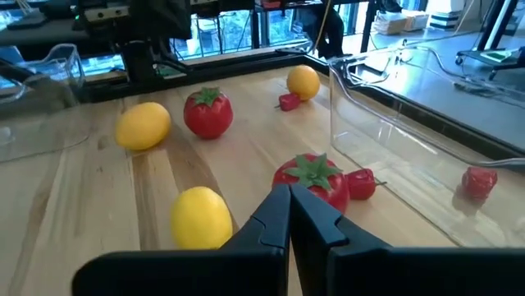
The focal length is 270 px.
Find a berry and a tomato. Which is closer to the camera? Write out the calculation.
Berry: pixel (360, 182), depth ≈ 27.3 cm
Tomato: pixel (312, 178), depth ≈ 22.1 cm
Depths: 22.1 < 27.3
Closer: tomato
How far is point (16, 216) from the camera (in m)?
0.272
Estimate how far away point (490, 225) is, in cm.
25.0
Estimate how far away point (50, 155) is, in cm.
36.0
